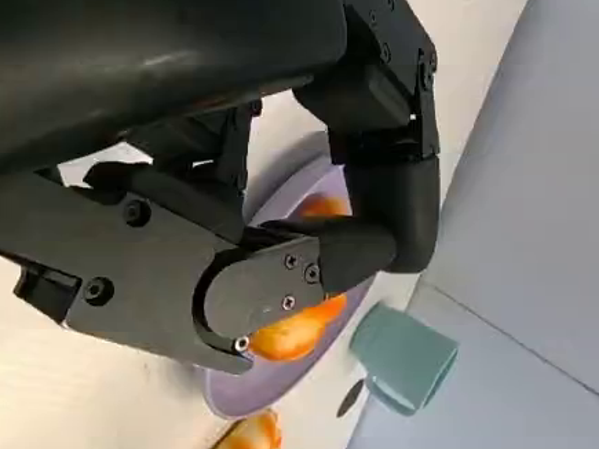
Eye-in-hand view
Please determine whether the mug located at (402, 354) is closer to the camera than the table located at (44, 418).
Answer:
No
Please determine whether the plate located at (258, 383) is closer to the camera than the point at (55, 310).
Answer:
No
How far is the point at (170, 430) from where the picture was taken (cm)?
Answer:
35.8 cm
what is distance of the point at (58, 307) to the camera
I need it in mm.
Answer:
83 mm
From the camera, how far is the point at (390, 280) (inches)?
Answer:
22.1 in
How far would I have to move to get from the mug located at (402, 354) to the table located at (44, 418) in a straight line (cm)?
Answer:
33.2 cm
